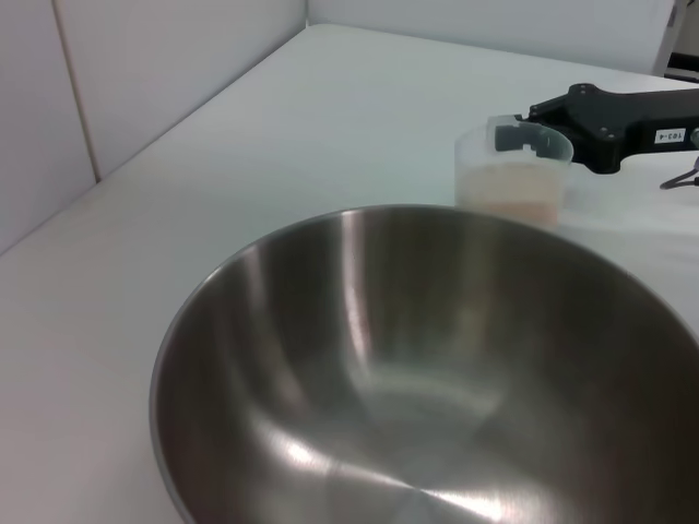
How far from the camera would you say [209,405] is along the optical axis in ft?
0.940

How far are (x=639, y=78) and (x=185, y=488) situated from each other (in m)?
0.623

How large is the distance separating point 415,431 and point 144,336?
16.7 centimetres

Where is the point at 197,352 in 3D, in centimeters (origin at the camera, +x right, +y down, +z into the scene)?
(-6.1, 3.7, 28.0)

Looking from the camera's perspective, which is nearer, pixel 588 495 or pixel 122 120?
pixel 588 495

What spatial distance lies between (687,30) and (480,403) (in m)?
2.357

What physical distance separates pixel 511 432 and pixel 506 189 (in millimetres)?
159

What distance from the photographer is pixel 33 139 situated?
0.445 m

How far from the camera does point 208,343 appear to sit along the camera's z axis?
28.7cm

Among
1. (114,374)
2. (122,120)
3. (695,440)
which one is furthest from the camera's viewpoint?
(122,120)

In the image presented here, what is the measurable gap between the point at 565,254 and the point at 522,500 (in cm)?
11.8

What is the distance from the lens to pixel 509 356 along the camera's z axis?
0.349 m

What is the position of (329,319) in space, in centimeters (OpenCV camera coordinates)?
(-0.7, 2.8, 34.5)

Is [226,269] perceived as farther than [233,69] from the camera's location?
No

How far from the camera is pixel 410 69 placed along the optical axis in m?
0.688

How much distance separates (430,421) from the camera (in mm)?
343

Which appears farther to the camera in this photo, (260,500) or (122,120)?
(122,120)

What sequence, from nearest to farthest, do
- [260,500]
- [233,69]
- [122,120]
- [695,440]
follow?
[695,440]
[260,500]
[122,120]
[233,69]

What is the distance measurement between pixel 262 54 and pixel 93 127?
0.261 metres

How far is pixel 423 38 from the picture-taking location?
752 millimetres

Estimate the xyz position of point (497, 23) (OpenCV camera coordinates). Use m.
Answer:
(0.166, -0.259, 0.719)

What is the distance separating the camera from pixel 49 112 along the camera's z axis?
45.2cm

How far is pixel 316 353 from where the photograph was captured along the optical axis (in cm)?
34.3
